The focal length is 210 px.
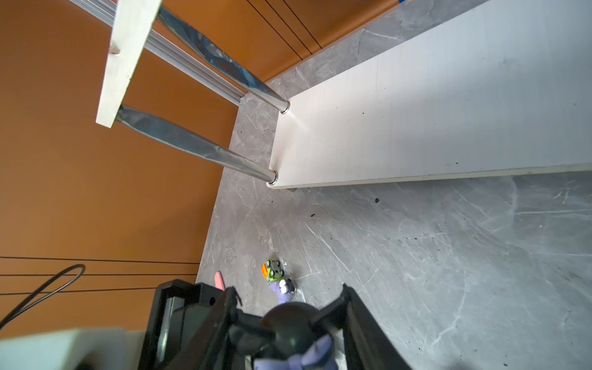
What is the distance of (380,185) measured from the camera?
34.2 cm

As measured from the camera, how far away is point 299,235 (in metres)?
0.43

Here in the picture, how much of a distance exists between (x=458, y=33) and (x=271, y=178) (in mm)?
344

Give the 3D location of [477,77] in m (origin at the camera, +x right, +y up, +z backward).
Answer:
(0.210, 0.106, -0.231)

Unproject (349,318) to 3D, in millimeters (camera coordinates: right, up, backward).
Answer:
(23, -49, -79)

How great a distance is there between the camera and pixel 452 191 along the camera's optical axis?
0.896 ft

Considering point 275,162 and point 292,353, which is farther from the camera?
point 275,162

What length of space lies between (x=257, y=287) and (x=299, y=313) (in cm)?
43.5

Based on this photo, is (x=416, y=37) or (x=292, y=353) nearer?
(x=292, y=353)

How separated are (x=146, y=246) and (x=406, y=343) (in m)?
0.70

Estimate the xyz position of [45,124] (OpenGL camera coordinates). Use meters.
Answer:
(-0.598, 0.126, -0.507)

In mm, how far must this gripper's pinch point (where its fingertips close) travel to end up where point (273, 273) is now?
350

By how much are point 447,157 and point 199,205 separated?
725 millimetres

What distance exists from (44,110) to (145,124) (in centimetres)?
46.8

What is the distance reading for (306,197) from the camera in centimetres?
44.8

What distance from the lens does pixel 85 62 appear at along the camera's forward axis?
55.5cm

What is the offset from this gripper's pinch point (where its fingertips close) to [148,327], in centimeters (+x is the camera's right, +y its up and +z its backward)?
(-8.0, -3.0, -2.6)

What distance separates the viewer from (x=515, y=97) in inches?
8.04

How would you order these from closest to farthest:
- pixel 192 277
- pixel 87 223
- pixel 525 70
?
pixel 525 70 → pixel 87 223 → pixel 192 277

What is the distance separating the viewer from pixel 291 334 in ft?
0.28

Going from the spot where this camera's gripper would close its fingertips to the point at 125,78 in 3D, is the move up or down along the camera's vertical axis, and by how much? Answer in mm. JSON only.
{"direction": "up", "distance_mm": 124}

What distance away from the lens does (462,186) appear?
267mm

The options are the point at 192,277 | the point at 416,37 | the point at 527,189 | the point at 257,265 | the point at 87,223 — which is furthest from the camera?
the point at 192,277

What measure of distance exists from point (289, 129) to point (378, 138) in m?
0.21

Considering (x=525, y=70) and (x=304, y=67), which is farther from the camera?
(x=304, y=67)

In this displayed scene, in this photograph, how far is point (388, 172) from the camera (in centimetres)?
27.2

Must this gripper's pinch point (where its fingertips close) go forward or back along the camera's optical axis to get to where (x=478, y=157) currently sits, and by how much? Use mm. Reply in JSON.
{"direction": "forward", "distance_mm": 117}
